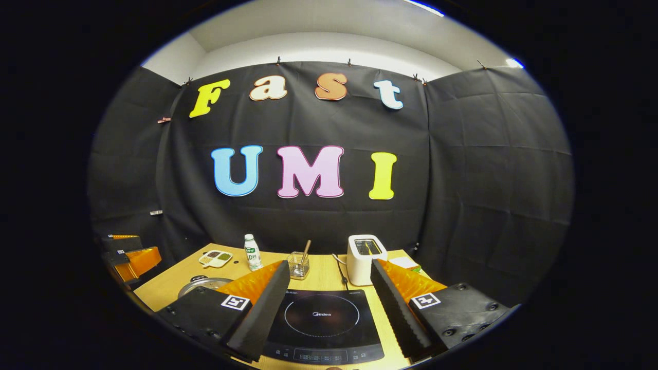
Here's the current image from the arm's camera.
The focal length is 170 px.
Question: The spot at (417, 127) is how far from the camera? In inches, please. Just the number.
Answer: 38.8

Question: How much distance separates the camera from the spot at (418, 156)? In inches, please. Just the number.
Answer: 39.5

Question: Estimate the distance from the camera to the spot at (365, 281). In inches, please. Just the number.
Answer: 20.3

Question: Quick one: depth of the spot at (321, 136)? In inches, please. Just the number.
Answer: 35.7

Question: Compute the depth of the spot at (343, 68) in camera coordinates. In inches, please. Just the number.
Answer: 35.0

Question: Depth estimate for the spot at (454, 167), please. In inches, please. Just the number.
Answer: 33.5

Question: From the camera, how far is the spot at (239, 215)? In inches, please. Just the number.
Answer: 34.9

